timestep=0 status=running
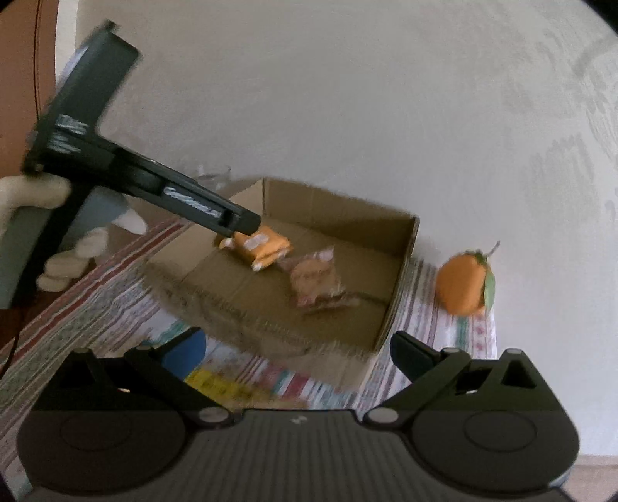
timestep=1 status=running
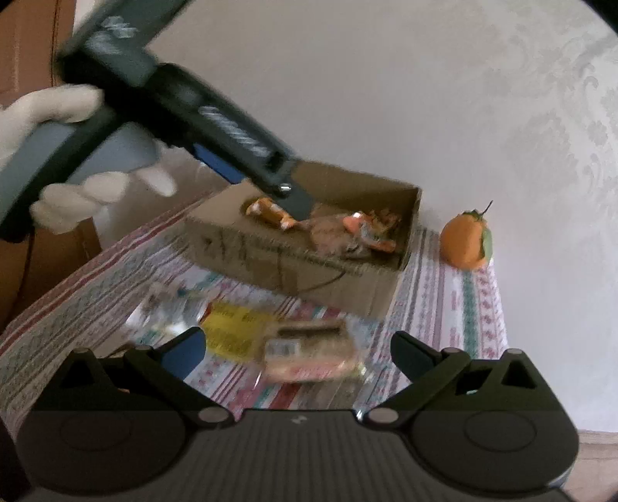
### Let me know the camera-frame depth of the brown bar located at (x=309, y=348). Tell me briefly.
Somewhere near 22.5 centimetres.

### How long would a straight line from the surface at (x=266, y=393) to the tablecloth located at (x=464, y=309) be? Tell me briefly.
That's roughly 25.7 centimetres.

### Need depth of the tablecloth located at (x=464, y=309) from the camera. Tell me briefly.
It's about 31.5 centimetres away.

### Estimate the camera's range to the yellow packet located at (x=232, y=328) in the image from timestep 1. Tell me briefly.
The depth is 26.5 centimetres.

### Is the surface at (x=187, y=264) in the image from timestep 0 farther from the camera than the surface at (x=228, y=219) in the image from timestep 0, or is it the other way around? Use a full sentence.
The farther one is the surface at (x=187, y=264) in the image from timestep 0.

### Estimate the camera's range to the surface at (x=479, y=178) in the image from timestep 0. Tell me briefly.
Around 31.5 centimetres.

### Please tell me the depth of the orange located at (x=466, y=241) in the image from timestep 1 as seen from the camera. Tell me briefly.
About 35.5 centimetres from the camera.

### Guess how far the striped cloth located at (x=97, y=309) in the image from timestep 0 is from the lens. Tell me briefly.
It's roughly 31.2 centimetres from the lens.

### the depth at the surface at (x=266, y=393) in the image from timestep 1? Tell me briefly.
I'd estimate 22.3 centimetres.

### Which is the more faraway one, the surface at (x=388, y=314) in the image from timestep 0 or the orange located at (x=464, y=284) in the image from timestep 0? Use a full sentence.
The orange located at (x=464, y=284) in the image from timestep 0 sits farther back.

